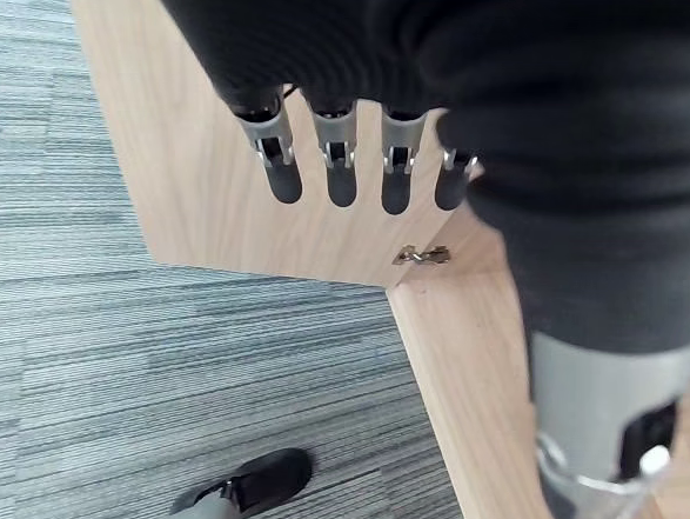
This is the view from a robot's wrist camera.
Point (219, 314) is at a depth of 22.3 inches.
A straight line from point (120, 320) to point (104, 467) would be 7.4 inches long.
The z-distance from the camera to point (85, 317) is 20.2 inches.
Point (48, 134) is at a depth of 25.1 inches.
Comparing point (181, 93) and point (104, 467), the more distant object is point (104, 467).
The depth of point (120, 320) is 20.6 inches.
